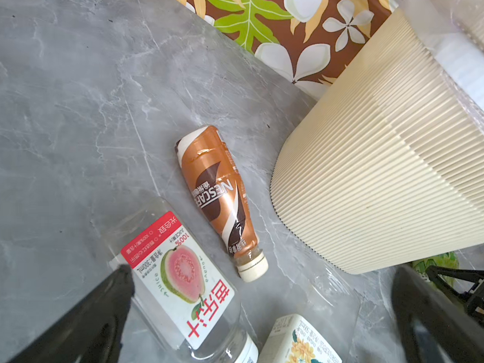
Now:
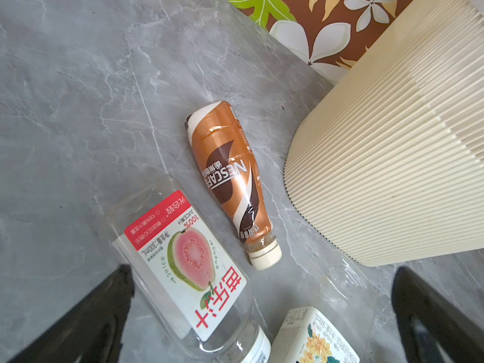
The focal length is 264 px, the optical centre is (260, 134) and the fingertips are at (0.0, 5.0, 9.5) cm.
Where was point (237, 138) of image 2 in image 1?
[224, 160]
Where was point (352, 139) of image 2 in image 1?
[328, 156]
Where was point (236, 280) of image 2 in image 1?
[225, 291]
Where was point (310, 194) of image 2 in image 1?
[295, 208]
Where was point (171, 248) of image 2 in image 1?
[163, 265]
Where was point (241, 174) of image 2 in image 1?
[228, 193]
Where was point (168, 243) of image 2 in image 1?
[161, 260]
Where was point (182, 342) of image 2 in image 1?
[176, 353]
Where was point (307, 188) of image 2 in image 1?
[292, 202]
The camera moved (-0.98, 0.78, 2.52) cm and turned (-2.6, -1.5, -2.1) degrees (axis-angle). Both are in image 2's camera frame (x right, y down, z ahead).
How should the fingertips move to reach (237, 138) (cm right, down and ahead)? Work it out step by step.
Same point in image 1: (224, 160)
Lens distortion: small
With the camera's turn undone = (224, 160) rotated by (2.6, 1.5, 2.1) degrees = (230, 147)
Disparity in y = 147 - 138 = 9 px, too small to triangulate
Depth ~ 26.8 cm
Right of the camera = (x - centre x) * depth / focal length = (237 - 260) * 26.8 / 264 = -2.3 cm
Down from the camera = (y - centre y) * depth / focal length = (138 - 134) * 26.8 / 264 = 0.4 cm
Offset = (right, down, depth) - fingertips = (-2.3, 0.4, 26.8) - (0.0, 5.0, 9.5) = (-2.3, -4.6, 17.3) cm
Would closing now pinch that exact spot? no
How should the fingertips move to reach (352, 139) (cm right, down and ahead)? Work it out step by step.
Same point in image 1: (328, 156)
Lens distortion: small
With the camera's turn undone = (328, 156) rotated by (2.6, 1.5, 2.1) degrees = (335, 147)
Disparity in x = 335 - 352 = -17 px
Pixels from centre = 335 - 260 = 75 px
Depth = (focal length * move right - pixels from centre * move ahead) / disparity = (264 * (-0.98) - 75 * 2.52) / (-17) = (-258.72 - 189) / (-17) = -447.72 / (-17) = 26.3 cm
Right of the camera = (x - centre x) * depth / focal length = (352 - 260) * 26.3 / 264 = 9.2 cm
Down from the camera = (y - centre y) * depth / focal length = (139 - 134) * 26.3 / 264 = 0.5 cm
Offset = (right, down, depth) - fingertips = (9.2, 0.5, 26.3) - (0.0, 5.0, 9.5) = (9.2, -4.5, 16.8) cm
Would closing now pinch that exact spot? no
